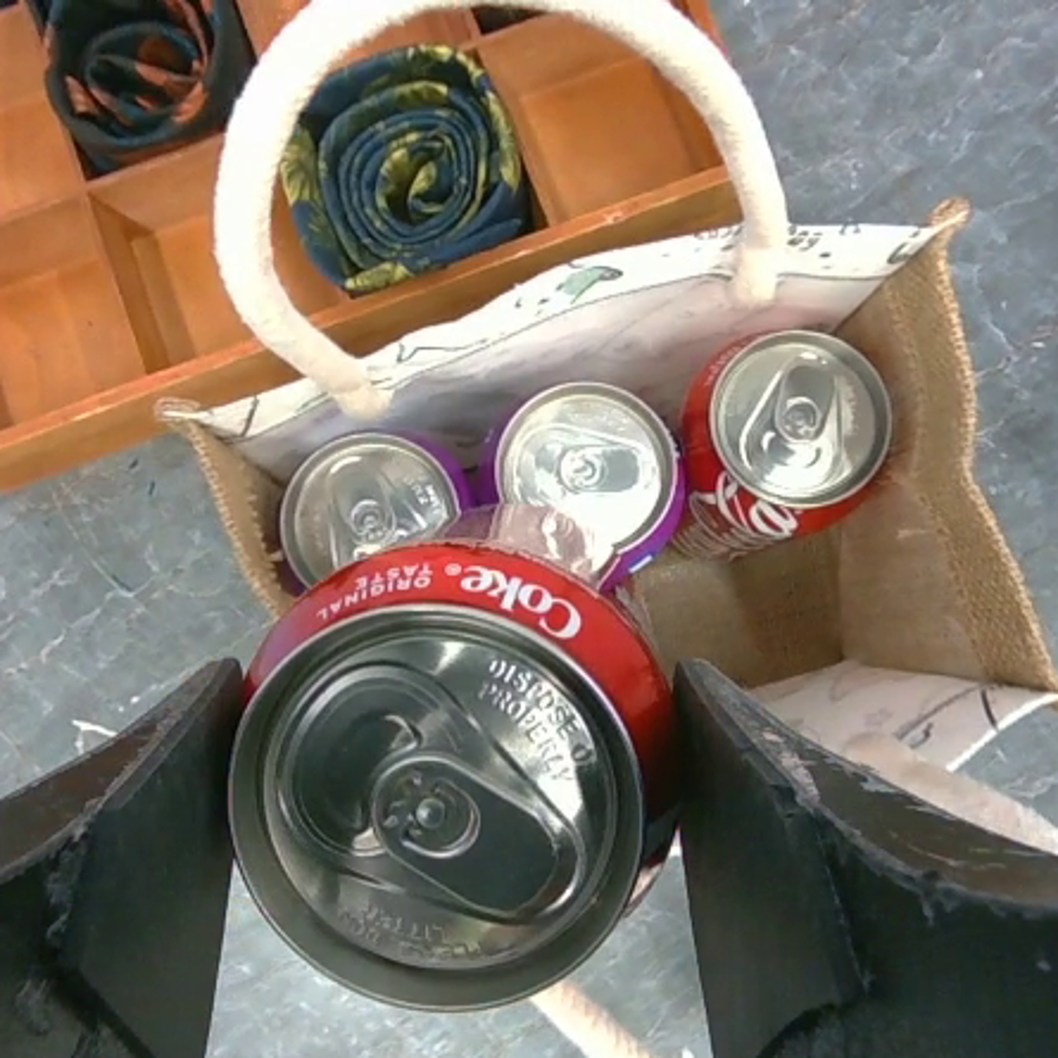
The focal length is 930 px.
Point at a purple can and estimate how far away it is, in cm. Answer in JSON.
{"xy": [586, 452], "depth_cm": 27.9}
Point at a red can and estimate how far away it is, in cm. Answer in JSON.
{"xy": [785, 412], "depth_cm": 27.6}
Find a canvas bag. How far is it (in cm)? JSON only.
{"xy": [907, 595], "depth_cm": 28.7}
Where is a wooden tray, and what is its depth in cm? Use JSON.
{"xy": [58, 300], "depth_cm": 40.4}
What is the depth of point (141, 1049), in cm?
9.1
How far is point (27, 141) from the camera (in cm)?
41.1
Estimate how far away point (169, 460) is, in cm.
39.9
